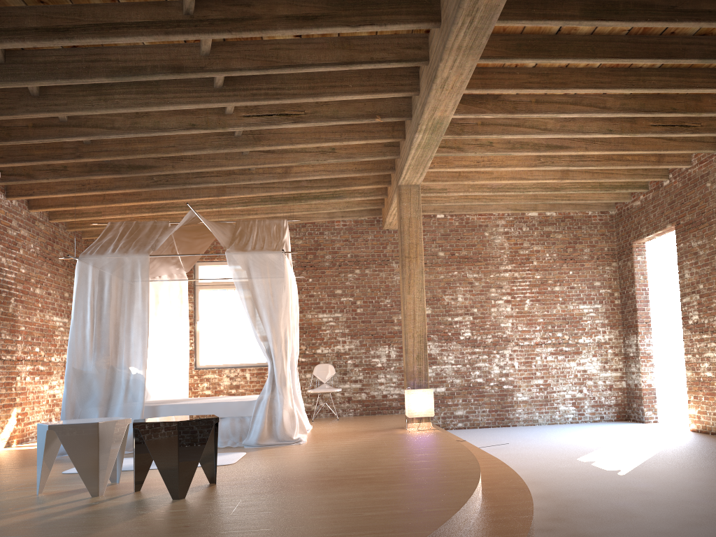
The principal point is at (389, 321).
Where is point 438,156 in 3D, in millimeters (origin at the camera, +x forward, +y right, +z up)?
(8255, 651, 2207)

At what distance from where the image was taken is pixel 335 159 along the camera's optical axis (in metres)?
7.53

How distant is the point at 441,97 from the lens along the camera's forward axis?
5.43 meters

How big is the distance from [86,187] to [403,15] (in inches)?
200

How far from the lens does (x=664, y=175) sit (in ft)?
30.0

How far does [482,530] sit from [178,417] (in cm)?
222

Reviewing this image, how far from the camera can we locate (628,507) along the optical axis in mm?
4440

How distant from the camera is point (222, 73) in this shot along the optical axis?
5125 mm

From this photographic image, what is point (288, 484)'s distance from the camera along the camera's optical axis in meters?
4.20

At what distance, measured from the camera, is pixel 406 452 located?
5565mm

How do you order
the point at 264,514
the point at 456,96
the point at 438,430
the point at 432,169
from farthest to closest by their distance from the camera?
the point at 432,169 > the point at 438,430 > the point at 456,96 > the point at 264,514

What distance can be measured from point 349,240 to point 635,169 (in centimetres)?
462

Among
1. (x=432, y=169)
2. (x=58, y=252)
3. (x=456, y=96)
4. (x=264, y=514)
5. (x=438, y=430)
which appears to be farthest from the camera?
(x=58, y=252)

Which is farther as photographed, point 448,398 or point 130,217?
point 448,398

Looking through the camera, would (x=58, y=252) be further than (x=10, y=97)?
Yes

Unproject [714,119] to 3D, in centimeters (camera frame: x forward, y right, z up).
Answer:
(738, 389, 243)

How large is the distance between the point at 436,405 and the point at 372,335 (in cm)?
160

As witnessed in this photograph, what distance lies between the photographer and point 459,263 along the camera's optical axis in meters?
10.6

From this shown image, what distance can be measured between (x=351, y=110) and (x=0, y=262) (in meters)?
4.74

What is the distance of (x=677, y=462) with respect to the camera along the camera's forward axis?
6.24 meters

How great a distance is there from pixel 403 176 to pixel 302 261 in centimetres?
333

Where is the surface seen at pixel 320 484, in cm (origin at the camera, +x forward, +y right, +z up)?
(418, -46, -110)

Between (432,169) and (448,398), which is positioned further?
(448,398)
